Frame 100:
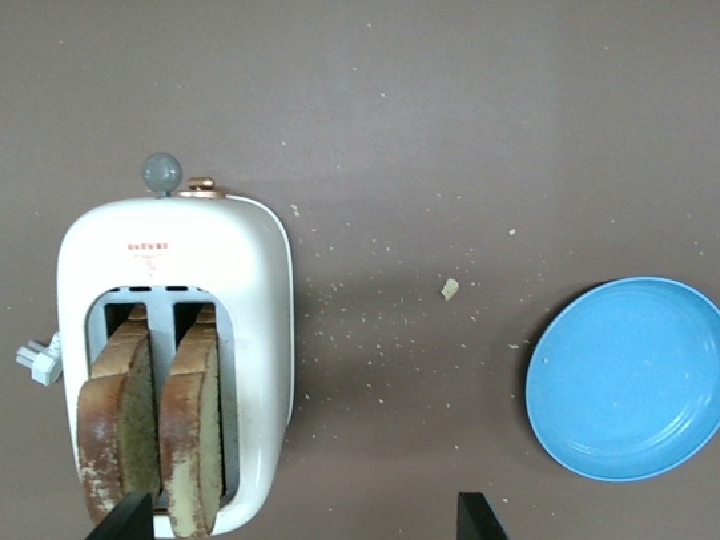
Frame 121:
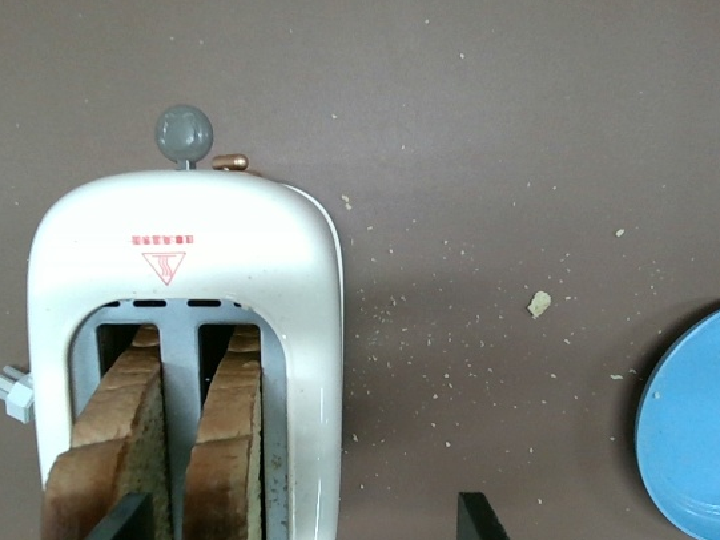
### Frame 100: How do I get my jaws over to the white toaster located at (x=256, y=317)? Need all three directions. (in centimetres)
left: 4.0 cm, up: 4.4 cm, forward: 15.3 cm

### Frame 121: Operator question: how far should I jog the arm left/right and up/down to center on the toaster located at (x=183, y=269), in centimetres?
left: 5.1 cm, up: 7.4 cm

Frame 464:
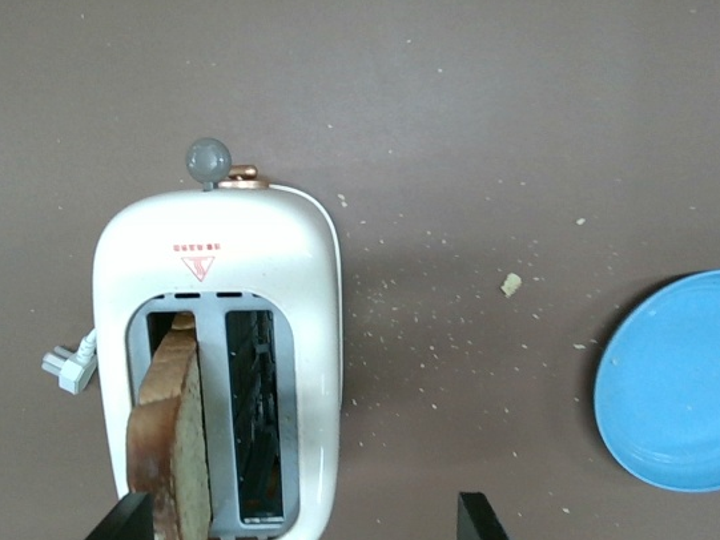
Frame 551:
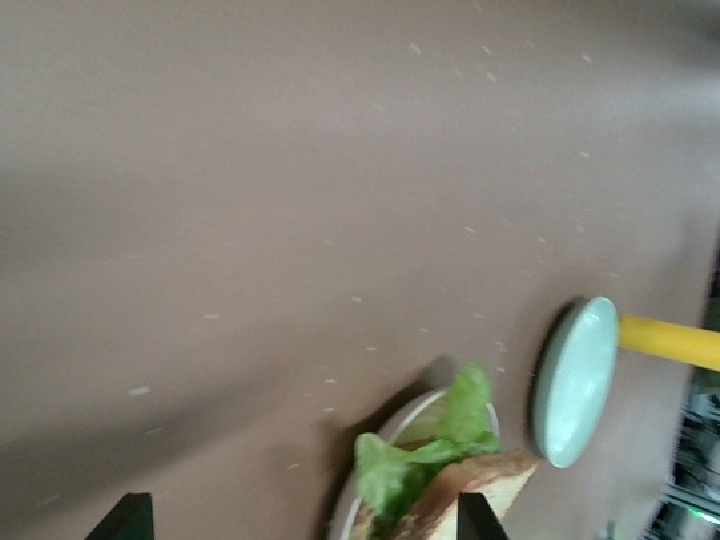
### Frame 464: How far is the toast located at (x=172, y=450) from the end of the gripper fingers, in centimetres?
8.1 cm

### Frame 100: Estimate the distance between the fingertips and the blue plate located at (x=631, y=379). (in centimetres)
43.4 cm

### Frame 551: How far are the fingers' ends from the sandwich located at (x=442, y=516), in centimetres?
15.1 cm

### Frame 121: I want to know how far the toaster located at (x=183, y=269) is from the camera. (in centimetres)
20.1 cm

